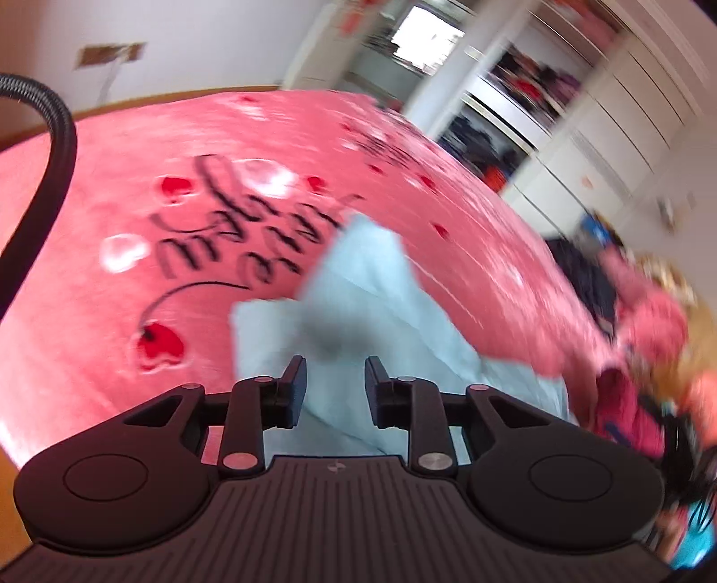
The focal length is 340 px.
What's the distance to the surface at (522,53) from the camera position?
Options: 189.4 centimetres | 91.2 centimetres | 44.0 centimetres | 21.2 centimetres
189.4 centimetres

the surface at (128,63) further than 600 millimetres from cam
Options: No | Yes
Yes

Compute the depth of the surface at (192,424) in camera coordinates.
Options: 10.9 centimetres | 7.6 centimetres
7.6 centimetres

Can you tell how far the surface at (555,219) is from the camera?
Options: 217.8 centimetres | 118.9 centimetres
217.8 centimetres

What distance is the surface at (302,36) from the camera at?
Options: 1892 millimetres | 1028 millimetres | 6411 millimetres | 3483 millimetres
1892 millimetres

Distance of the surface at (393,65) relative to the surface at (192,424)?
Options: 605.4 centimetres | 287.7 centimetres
605.4 centimetres

